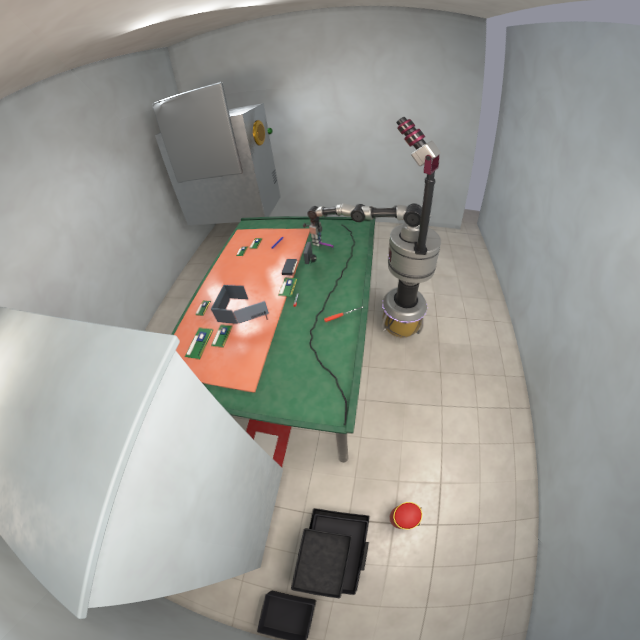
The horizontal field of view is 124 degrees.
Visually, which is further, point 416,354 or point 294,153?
point 294,153

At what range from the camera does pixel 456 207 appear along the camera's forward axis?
3.28 meters

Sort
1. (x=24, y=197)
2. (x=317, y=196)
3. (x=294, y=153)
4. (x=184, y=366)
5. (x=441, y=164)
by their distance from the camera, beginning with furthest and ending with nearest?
(x=317, y=196) → (x=294, y=153) → (x=441, y=164) → (x=24, y=197) → (x=184, y=366)

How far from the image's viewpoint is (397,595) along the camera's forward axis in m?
1.23

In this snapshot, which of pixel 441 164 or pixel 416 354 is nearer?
pixel 416 354

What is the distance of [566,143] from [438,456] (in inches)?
97.00

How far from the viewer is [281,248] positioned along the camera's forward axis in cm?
216.9

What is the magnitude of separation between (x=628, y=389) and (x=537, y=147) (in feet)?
6.71

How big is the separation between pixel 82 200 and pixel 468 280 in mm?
3822

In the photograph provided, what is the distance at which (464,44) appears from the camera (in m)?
1.76

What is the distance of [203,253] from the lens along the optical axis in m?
3.64

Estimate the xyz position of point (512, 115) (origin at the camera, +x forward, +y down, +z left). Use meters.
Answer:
(2.066, -2.093, -1.970)

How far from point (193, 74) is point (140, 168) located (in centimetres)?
135.5

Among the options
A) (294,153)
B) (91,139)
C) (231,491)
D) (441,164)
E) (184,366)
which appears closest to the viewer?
(184,366)

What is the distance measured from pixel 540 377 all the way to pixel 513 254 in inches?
50.62

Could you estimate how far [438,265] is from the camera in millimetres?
3077

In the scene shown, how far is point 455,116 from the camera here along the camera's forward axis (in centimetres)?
242.1

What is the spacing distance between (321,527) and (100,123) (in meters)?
3.64

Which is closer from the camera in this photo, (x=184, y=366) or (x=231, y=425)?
(x=184, y=366)

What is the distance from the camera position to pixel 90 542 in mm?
361

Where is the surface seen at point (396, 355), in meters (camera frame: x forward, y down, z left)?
(2.402, 0.296, -0.637)

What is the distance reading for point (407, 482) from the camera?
1737 mm

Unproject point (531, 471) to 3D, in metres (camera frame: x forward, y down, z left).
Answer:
(1.602, 1.123, -1.568)
